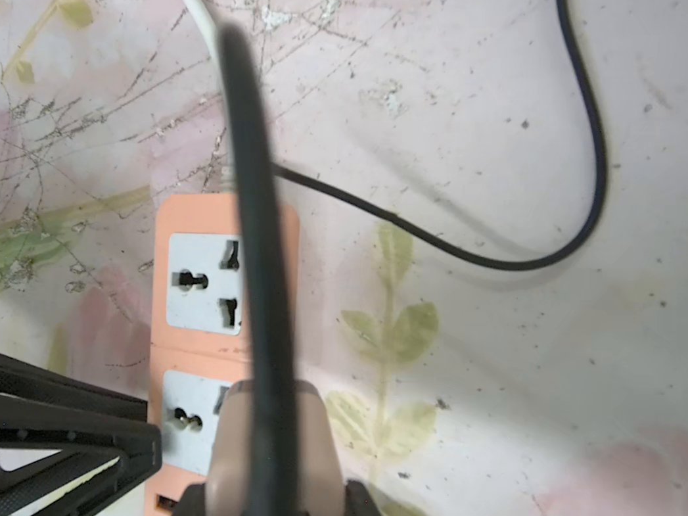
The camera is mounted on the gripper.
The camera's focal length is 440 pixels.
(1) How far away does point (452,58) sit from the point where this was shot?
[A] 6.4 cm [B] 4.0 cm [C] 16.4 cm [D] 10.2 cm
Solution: [C] 16.4 cm
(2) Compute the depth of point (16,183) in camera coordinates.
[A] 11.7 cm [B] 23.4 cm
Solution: [B] 23.4 cm
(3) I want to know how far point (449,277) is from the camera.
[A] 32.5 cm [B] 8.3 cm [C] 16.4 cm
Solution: [C] 16.4 cm
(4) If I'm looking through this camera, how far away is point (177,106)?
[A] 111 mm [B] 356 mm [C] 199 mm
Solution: [C] 199 mm
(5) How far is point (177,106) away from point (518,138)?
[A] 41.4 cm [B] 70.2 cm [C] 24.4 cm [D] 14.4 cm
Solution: [D] 14.4 cm
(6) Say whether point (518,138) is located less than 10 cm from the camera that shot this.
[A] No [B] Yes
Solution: [A] No
